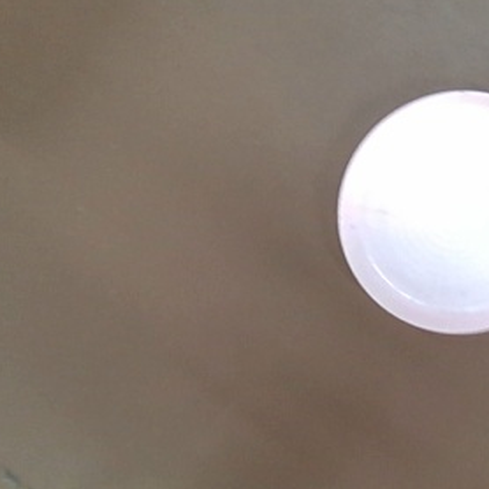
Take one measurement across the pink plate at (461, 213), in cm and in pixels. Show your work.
True size ~ 18.7 cm
Edge pixels: (462, 92), (462, 335)
Size in the image = 335 - 92 = 243 px
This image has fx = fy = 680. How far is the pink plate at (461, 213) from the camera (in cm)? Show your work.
Distance = focal length * true size / size in the image = 680 * 18.7 / 243 = 52.3 cm
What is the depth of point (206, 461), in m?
0.648
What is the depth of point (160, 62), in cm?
55.1
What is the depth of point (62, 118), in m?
0.581
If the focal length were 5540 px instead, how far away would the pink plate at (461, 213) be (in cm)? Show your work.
Distance = focal length * true size / size in the image = 5540 * 18.7 / 243 = 426.3 cm
